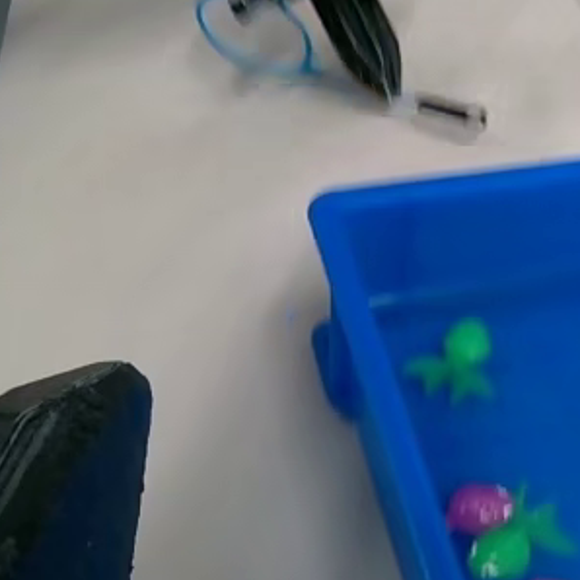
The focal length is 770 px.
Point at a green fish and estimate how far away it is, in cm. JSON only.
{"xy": [466, 345], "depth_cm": 29.7}
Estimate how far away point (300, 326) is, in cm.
31.6
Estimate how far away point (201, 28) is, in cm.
47.6
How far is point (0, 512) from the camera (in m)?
0.06
